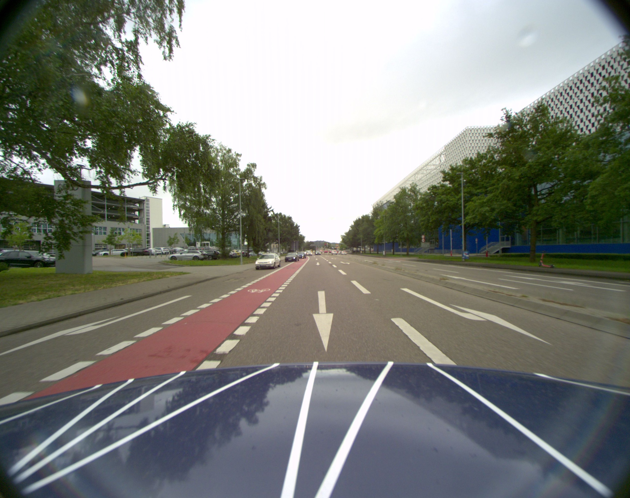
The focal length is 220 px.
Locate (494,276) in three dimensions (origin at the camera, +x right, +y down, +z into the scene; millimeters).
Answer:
(10516, 1461, 13018)

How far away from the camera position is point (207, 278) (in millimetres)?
13841

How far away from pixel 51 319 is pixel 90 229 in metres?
10.7

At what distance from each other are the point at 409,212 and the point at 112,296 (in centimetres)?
4871

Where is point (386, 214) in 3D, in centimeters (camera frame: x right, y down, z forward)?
(1858, -979, 5854)

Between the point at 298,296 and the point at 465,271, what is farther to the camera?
the point at 465,271

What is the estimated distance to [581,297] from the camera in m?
7.09

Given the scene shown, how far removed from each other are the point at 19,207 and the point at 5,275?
5791 millimetres

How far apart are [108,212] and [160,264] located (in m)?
77.5

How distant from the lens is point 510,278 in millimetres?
11903

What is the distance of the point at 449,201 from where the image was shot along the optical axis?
27774 millimetres

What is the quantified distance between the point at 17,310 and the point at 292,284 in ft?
29.0

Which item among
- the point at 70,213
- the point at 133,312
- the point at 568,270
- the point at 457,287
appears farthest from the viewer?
the point at 568,270

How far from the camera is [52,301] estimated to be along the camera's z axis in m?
7.51

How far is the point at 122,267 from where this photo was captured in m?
22.5

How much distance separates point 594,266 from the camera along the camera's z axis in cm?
1678

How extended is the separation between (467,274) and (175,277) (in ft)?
60.8

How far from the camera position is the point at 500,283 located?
33.6ft

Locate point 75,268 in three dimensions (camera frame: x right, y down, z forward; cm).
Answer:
(-1442, 101, 1326)

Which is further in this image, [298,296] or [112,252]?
[112,252]

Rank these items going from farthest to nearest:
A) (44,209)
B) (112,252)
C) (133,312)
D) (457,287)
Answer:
1. (112,252)
2. (44,209)
3. (457,287)
4. (133,312)

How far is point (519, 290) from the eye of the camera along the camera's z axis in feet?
27.5

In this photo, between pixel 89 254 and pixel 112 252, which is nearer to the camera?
pixel 89 254
